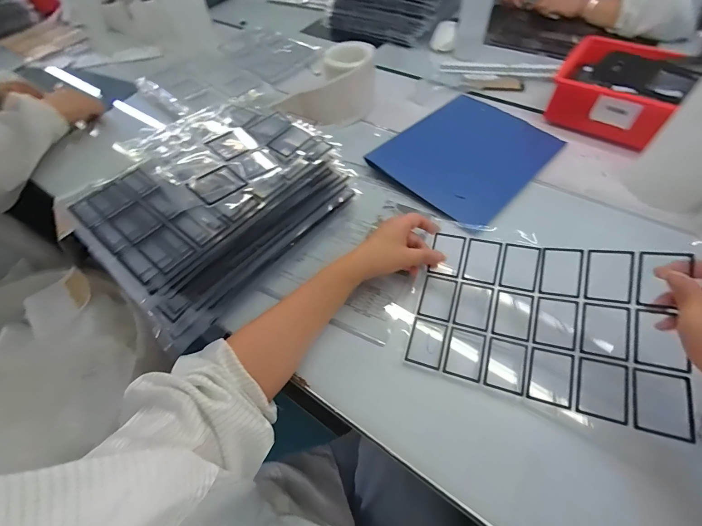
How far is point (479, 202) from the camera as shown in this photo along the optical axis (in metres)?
0.598

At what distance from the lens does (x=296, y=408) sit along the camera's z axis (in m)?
0.581

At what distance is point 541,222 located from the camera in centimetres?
55.4

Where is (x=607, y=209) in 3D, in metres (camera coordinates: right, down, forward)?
(0.417, -0.087, 0.524)

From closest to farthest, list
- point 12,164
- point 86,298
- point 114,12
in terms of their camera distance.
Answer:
point 12,164 < point 86,298 < point 114,12

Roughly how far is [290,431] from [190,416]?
0.354 meters

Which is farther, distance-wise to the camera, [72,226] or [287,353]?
[72,226]

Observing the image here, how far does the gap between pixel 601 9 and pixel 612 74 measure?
1.314 ft

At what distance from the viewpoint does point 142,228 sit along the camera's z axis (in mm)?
385

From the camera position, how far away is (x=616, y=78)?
0.612 m

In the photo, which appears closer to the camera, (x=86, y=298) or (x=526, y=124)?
(x=526, y=124)

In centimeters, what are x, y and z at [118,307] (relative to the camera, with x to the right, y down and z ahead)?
(-54.8, 10.4, 76.1)

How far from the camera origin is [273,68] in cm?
82.9

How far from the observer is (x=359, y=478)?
0.483m

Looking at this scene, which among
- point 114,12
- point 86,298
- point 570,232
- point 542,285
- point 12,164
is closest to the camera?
point 542,285

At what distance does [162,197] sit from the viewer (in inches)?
15.79

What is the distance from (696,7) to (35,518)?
1383 mm

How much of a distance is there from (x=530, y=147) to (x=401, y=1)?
1.682 feet

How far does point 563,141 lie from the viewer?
63.1 centimetres

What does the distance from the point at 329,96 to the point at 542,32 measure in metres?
0.735

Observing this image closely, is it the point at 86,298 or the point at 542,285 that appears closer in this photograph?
the point at 542,285

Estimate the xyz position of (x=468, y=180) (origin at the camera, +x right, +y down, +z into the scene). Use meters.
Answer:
(0.225, -0.158, 0.619)

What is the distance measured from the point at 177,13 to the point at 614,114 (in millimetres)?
1162
